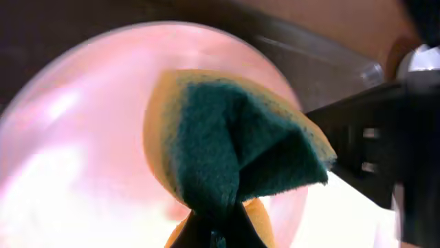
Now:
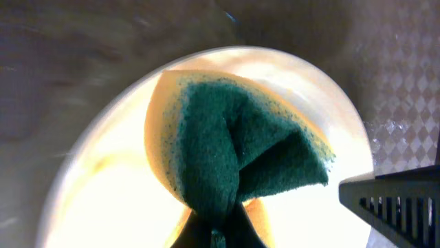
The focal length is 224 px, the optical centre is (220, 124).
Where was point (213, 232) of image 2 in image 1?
on the gripper
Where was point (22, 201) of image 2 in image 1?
out of view
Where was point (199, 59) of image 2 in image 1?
hidden
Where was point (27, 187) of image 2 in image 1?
out of view
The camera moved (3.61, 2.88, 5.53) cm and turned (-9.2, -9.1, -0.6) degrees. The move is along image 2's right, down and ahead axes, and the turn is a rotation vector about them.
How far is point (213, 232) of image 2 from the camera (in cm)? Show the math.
In image 1: it moves with the camera, so can't triangulate
Depth ~ 6.4 cm
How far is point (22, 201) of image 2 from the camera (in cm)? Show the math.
In image 1: out of view, so can't triangulate
Depth ~ 10.0 cm
